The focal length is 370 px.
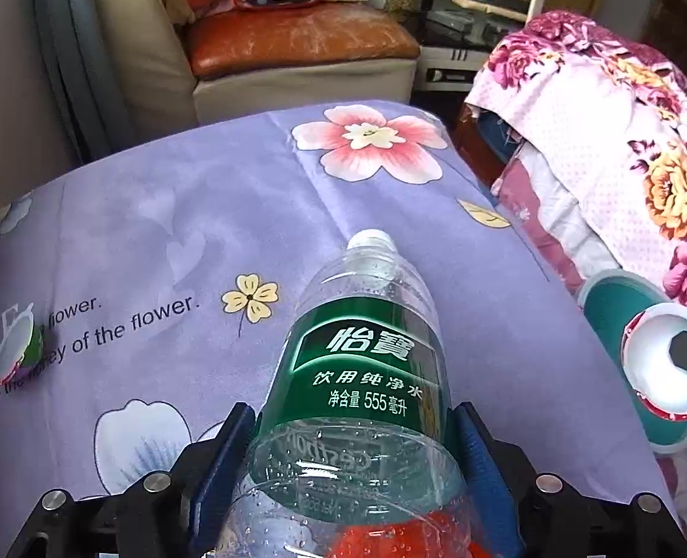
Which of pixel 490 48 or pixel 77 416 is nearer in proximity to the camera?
pixel 77 416

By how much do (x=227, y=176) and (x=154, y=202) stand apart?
72 mm

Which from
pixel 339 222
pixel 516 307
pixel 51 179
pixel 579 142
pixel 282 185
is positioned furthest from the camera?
pixel 51 179

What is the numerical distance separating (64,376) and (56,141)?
84.5cm

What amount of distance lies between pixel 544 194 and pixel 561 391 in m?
0.49

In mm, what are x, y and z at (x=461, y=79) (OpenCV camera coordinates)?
(464, -819, 1301)

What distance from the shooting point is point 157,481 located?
6.9cm

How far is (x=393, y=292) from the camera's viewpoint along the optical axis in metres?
0.14

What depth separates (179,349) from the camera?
227 millimetres

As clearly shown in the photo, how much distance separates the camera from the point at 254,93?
2.882 ft

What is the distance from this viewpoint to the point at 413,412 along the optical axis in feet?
0.29

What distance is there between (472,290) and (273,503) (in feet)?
0.76

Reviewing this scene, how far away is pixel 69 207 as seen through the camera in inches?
11.93

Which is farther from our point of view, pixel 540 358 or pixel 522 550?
pixel 540 358

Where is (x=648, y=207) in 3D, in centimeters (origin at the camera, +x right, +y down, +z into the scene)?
(43.6, -11.7, 39.8)

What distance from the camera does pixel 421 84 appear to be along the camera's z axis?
127.7cm

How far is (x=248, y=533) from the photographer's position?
70mm

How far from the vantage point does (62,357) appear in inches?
8.27

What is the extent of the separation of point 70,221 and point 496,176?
80.7cm

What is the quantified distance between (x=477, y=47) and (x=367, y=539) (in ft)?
5.34

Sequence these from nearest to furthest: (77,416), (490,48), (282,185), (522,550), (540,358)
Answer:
(522,550)
(77,416)
(540,358)
(282,185)
(490,48)

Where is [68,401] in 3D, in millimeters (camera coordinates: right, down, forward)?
(-190, 78, 194)

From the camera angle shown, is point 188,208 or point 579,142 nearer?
point 188,208
